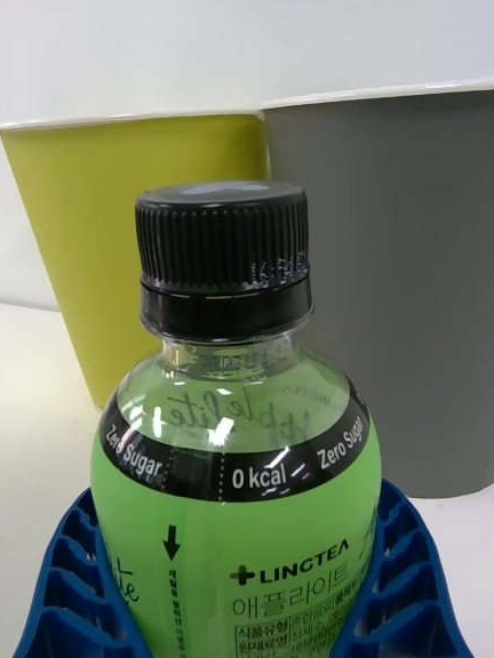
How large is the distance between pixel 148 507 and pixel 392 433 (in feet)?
0.70

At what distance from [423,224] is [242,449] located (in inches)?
6.29

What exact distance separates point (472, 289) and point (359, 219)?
0.06 metres

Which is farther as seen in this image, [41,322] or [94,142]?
[41,322]

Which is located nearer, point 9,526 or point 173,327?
point 173,327

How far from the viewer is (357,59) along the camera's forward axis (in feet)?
1.16

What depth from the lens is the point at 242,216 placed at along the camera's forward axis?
0.08 m

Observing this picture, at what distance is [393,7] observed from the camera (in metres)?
0.33

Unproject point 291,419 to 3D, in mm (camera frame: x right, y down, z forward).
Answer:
(9, 18, 89)

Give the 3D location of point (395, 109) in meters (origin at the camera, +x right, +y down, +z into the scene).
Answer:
(0.061, -0.090, 0.185)

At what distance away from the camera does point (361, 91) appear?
35.9cm

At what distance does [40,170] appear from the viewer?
0.897 feet

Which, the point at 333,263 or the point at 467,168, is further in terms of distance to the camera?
the point at 333,263

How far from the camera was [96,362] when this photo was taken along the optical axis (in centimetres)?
34.6

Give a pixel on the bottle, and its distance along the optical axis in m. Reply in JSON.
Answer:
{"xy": [237, 447], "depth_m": 0.084}

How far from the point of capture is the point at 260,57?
380mm

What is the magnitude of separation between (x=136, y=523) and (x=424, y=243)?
177 millimetres

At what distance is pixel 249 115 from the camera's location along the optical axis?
0.968ft
